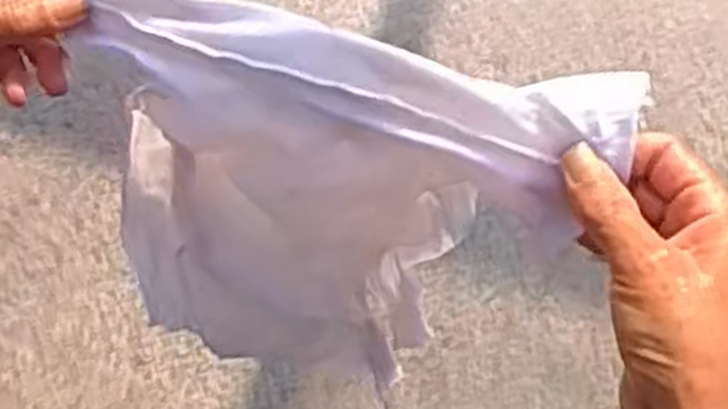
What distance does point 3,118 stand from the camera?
1592 mm

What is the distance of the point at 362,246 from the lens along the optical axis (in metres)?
0.61

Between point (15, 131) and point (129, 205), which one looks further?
point (15, 131)

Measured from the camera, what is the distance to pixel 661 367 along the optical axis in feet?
1.30

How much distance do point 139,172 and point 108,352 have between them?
3.064ft

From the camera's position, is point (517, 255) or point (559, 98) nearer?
point (559, 98)

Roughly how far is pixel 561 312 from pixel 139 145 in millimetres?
1071

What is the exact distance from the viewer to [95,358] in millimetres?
1519

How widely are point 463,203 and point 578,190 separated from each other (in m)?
0.23

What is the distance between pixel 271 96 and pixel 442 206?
236mm

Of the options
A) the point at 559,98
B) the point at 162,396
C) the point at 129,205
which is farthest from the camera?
the point at 162,396

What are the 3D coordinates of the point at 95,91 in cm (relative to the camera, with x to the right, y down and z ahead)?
(-42.1, -17.7, 161.6)

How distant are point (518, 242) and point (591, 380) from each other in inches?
9.13

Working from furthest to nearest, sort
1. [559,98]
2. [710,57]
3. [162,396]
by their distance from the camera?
[710,57] → [162,396] → [559,98]

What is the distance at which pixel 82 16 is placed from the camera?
46.1 centimetres

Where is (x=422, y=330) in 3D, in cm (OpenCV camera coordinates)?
(4.2, 9.1, 75.0)

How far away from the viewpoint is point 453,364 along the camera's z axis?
1.55m

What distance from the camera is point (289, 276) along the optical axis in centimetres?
64.1

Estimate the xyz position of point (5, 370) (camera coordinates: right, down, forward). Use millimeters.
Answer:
(-533, 247, 1534)

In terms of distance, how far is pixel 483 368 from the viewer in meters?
1.55

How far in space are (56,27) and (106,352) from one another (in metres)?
1.13

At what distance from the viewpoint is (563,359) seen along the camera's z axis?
5.134 ft

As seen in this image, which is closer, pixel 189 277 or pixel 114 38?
pixel 114 38
